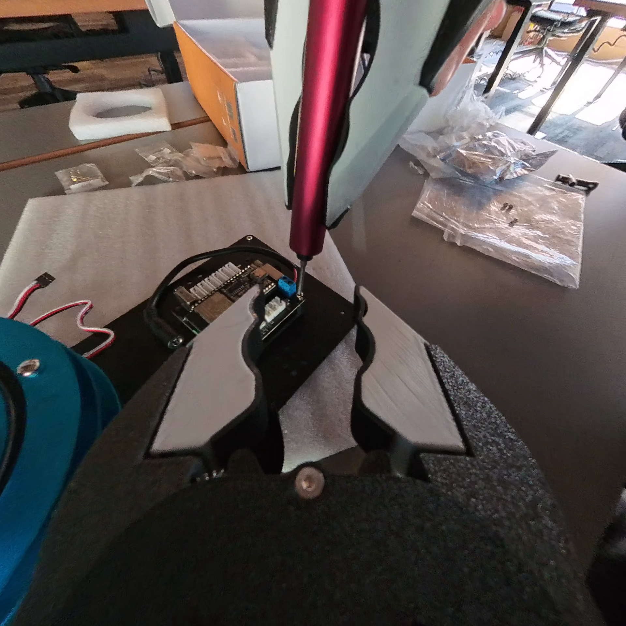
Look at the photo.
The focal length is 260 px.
How far off is the screwdriver seen at 318,118 from the circuit board seen at 223,294?
a) 4 inches b) 8 inches c) 14 inches d) 2 inches
=> a)
What's the length of the vector from pixel 539,78 to the blue terminal block seen at 287,284?
a) 182 inches b) 123 inches
=> a)
20 inches: is the white foam sheet seen at 135,237 farther than that from the camera?
a) Yes b) No
=> b)
